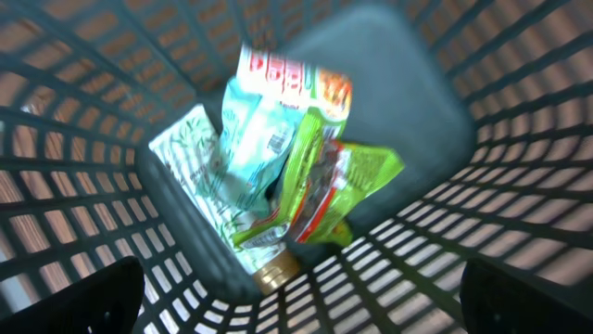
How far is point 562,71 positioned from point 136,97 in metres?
0.351

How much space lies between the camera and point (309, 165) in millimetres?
262

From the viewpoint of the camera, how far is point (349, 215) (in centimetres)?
34.9

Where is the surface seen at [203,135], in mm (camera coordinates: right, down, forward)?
(-106, -36, 336)

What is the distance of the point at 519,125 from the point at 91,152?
399mm

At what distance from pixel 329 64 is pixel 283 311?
0.899ft

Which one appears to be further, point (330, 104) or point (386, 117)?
point (386, 117)

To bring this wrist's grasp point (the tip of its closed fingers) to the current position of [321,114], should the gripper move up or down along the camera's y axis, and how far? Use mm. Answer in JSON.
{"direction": "up", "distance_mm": 83}

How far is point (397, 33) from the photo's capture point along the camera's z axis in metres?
0.358

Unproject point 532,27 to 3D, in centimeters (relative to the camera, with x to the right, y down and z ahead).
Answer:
(18.6, -11.2, 23.7)

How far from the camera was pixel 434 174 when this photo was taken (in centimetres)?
35.1

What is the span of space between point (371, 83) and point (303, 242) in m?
0.201

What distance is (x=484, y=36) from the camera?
0.912ft

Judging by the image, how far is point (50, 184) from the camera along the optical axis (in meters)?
0.222

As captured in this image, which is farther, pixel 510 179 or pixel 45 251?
pixel 510 179

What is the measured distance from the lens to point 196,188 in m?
0.322

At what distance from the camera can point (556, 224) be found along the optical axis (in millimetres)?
177

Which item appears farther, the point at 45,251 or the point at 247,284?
the point at 247,284

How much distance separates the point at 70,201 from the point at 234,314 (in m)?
0.184

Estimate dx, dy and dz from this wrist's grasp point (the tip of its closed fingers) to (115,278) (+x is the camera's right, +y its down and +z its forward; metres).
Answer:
(-0.046, -0.005, -0.019)

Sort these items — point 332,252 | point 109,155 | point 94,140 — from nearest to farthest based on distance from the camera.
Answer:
point 94,140 → point 109,155 → point 332,252

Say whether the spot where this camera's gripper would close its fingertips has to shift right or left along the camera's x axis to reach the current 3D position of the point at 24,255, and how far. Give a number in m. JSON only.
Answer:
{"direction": "left", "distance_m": 0.162}

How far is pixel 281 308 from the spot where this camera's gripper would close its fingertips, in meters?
0.219

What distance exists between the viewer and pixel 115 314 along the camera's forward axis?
0.264ft

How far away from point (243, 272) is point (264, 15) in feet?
0.886

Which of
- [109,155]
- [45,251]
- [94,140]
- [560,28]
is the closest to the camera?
[45,251]

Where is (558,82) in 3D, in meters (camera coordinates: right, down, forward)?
(0.211, -0.070, 0.242)
